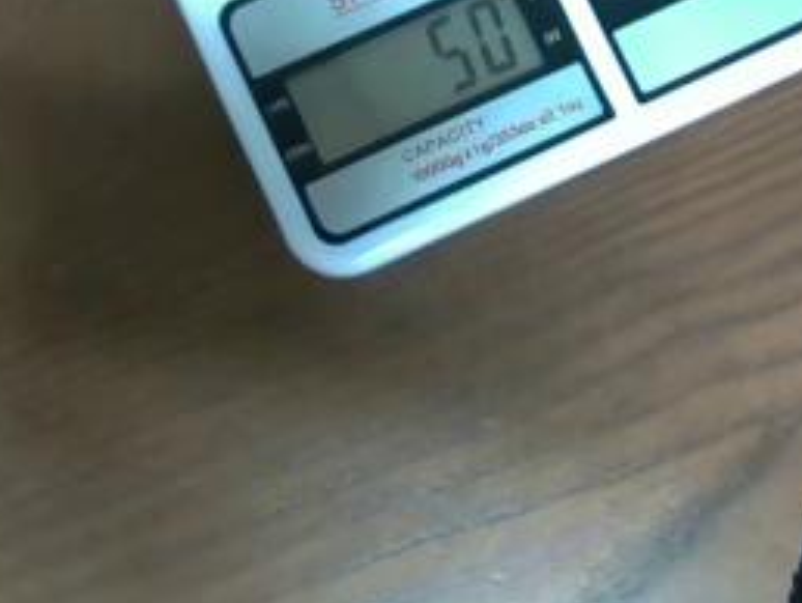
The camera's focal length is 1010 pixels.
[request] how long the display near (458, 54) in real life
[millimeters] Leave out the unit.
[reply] 51
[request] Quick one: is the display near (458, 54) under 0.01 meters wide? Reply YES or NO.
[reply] NO
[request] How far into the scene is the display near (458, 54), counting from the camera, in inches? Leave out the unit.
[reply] 8.4
